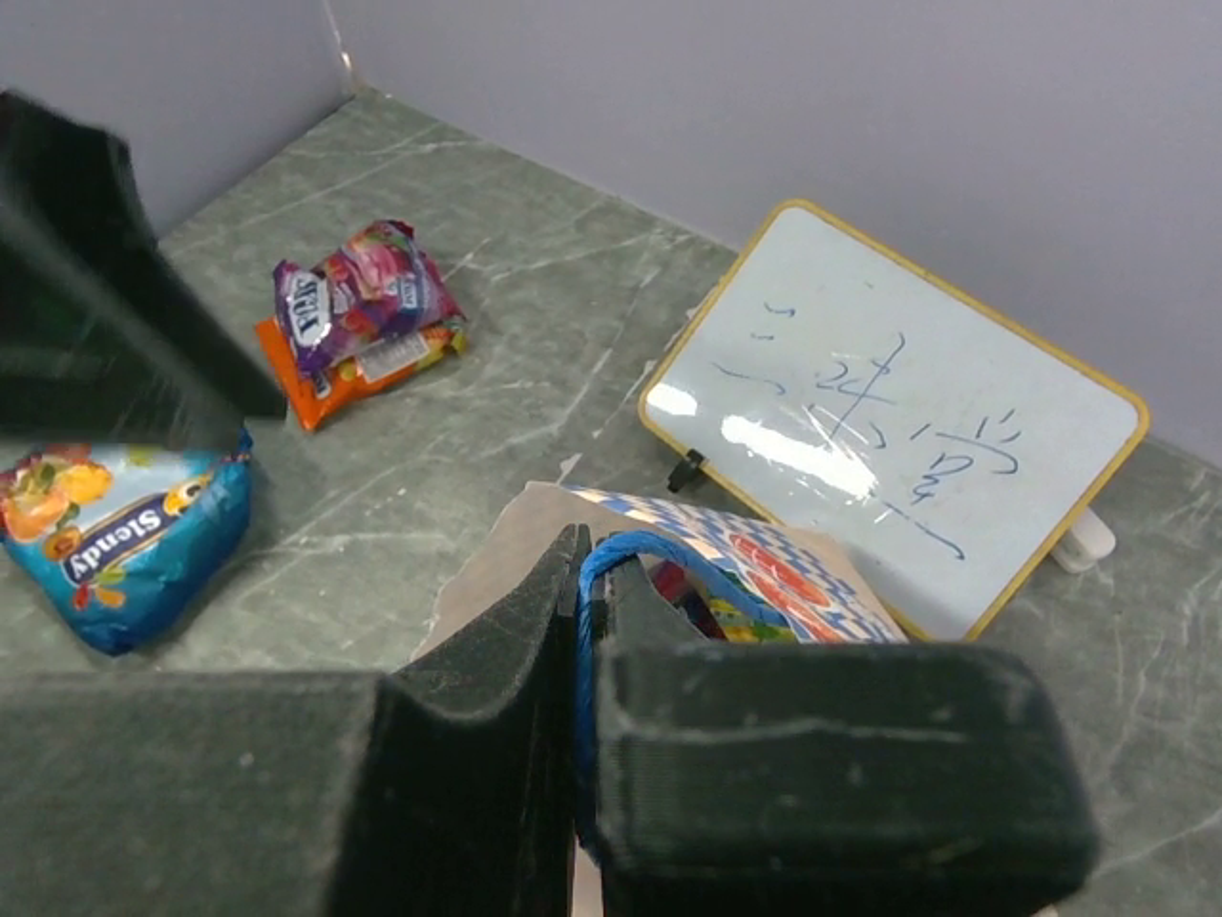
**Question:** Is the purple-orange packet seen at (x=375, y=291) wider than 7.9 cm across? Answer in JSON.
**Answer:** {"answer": true}

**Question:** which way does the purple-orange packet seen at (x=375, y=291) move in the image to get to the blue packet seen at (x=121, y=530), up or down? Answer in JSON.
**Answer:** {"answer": "down"}

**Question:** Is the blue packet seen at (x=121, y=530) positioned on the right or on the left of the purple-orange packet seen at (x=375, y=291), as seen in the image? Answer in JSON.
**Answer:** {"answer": "left"}

